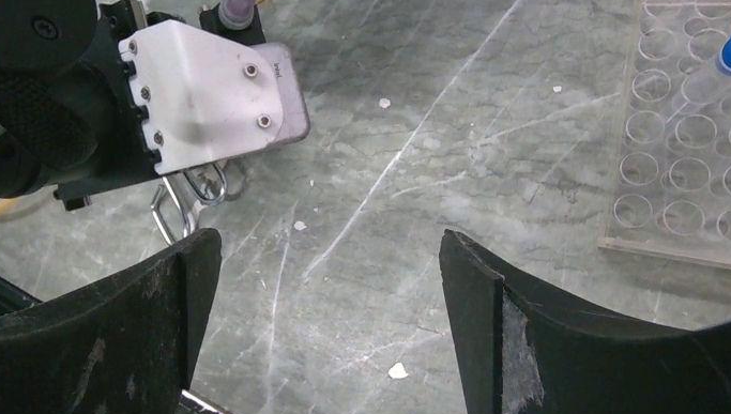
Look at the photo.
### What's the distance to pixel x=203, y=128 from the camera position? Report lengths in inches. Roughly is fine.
Around 7 in.

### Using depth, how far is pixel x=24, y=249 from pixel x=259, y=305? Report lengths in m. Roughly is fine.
My estimate is 0.25 m.

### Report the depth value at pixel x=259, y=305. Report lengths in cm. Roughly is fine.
It's about 31 cm away.

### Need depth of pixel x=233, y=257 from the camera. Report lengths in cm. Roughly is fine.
It's about 32 cm away.

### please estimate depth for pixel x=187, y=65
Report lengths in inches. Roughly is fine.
Looks like 6 in.

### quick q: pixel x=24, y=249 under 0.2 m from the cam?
Nope.

